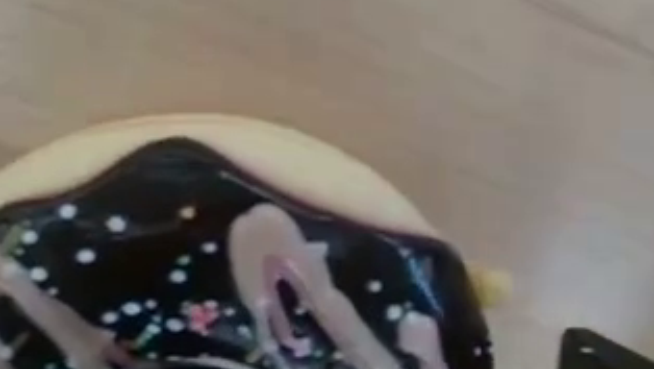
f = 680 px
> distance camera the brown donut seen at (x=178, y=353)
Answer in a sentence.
It's roughly 7.9 cm from the lens.
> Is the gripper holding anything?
It doesn't appear to be holding anything, though the photo doesn't show the gripper clearly.
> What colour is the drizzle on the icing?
Pale pink
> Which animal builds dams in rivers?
The beaver
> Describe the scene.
A toy-like donut with dark, glossy icing, pale pink drizzle and colourful sprinkles sits on a light wooden-looking surface. Its pale yellow base shows around the edge. A small yellow bit is visible beside it, and a dark object pokes in at the lower right corner.
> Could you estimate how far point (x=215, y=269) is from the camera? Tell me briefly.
Estimated at 7.8 cm.
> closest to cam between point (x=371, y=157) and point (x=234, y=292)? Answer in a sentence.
Point (x=234, y=292) is closer.
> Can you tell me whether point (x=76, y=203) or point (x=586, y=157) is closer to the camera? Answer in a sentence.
Point (x=76, y=203) is nearer the lens.
